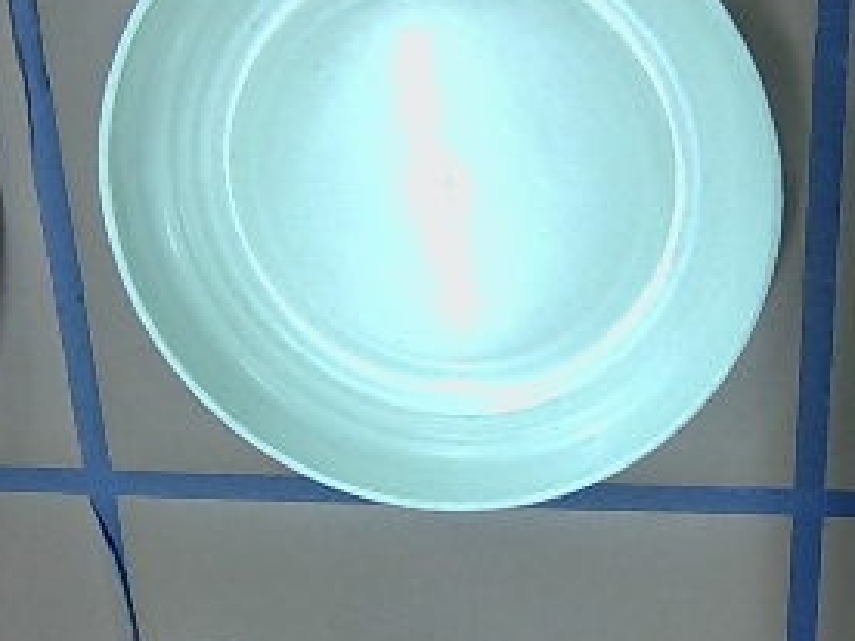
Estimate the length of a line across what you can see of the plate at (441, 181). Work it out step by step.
Physical size: about 19.6 cm
Edge pixels: (97, 176), (779, 176)
Size in pixels = 779 - 97 = 682 px
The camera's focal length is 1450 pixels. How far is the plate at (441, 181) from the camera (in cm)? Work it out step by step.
Distance = focal length * physical size / size in pixels = 1450 * 19.6 / 682 = 41.7 cm
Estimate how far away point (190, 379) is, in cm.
43.8
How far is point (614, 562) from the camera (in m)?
0.481
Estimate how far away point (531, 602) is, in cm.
49.0
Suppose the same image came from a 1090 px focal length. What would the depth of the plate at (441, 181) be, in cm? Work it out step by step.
Distance = focal length * physical size / size in pixels = 1090 * 19.6 / 682 = 31.3 cm
